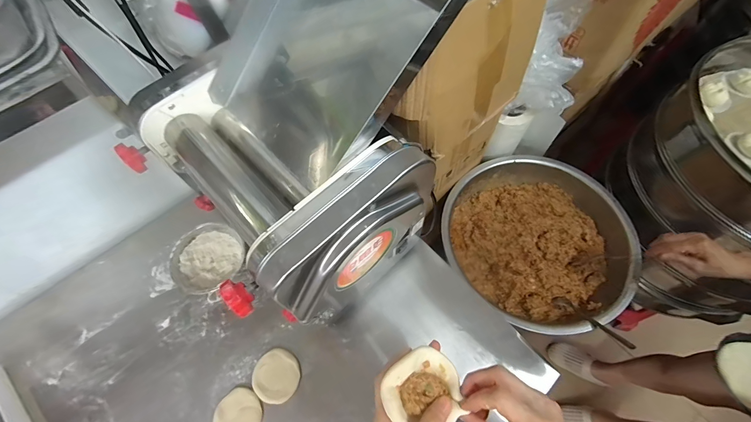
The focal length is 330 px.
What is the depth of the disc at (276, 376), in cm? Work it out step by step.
Edge pixels: (277, 347), (276, 404)
True span ≈ 10.4 cm
Apparent span = √((277 - 276)² + (404 - 347)²) = 57 px
Depth = focal length · true span / apparent span = 330 · 10.4 / 57 = 60.2 cm
